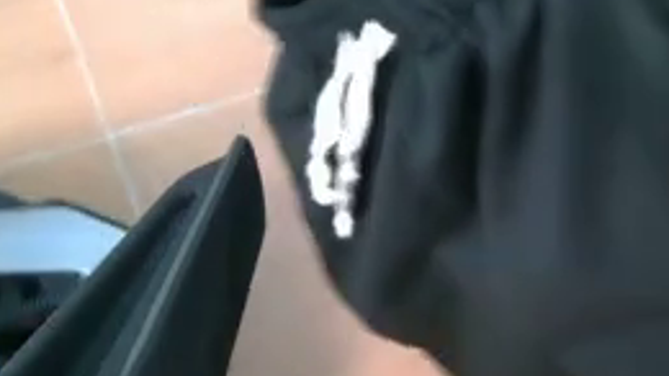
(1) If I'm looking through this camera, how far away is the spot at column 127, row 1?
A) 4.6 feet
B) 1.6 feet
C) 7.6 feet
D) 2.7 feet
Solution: A)
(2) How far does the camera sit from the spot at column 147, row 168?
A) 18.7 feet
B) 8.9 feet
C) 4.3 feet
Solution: C)
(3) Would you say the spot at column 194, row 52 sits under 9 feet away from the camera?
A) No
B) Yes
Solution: B)
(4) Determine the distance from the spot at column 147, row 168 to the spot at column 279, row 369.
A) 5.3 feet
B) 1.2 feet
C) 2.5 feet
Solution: B)
